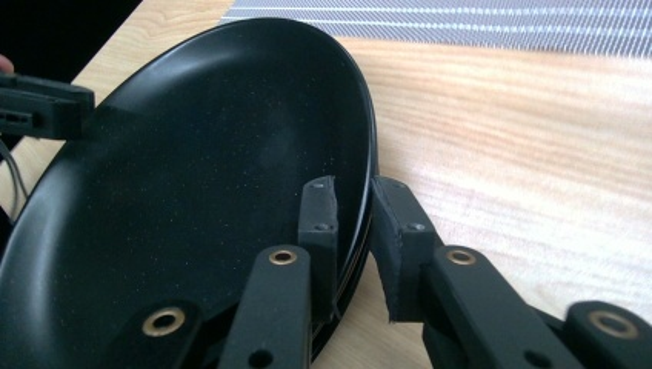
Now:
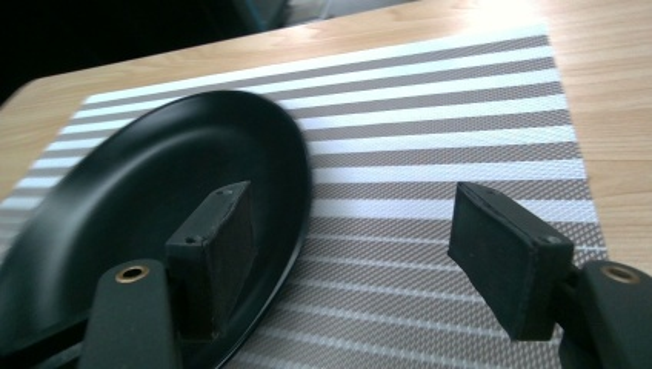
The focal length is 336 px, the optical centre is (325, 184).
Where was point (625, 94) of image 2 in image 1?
out of view
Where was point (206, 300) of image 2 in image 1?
on the gripper
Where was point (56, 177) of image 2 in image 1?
out of view
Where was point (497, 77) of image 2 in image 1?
out of view
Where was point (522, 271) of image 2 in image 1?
on the gripper
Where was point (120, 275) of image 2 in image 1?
on the gripper
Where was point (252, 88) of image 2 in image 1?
out of view
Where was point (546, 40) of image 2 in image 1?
out of view
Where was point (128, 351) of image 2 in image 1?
on the gripper
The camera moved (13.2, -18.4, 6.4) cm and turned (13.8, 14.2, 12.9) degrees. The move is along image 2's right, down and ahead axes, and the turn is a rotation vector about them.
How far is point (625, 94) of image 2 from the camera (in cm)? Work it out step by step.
Match in image 1: out of view, so can't triangulate
Depth by eye ≈ 17.3 cm
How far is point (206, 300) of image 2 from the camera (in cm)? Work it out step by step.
Match in image 1: it moves with the camera, so can't triangulate
Depth by eye ≈ 7.1 cm
